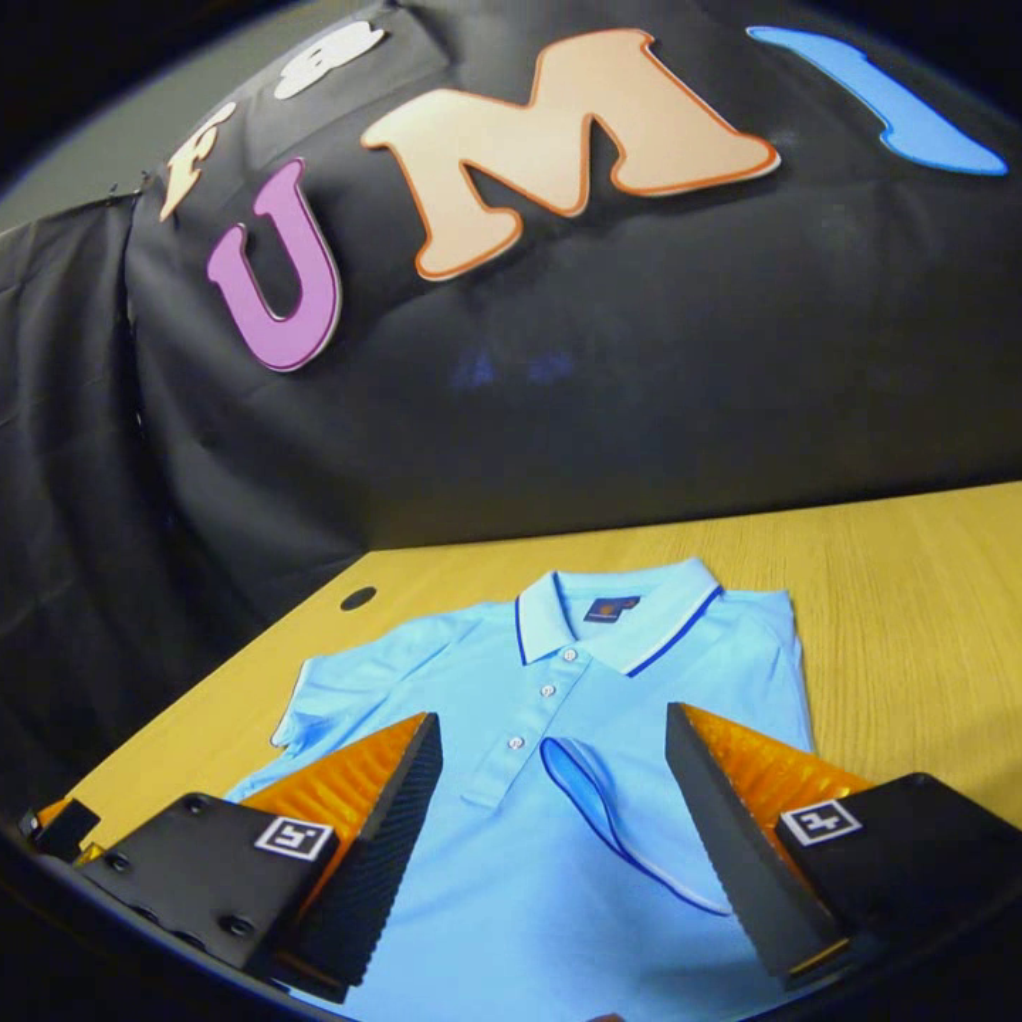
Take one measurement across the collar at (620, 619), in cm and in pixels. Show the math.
True size ≈ 14.4 cm
Edge pixels: (517, 630), (701, 612)
Size in pixels = √((701 − 517)² + (630 − 612)²) = 185 px
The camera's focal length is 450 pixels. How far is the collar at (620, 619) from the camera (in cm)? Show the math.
Depth = focal length × true size / size in pixels = 450 × 14.4 / 185 = 35.0 cm
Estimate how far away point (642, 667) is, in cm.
28.2
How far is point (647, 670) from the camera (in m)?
0.278
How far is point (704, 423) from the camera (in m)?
0.387
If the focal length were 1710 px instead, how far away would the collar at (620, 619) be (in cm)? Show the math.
Depth = focal length × true size / size in pixels = 1710 × 14.4 / 185 = 133.1 cm
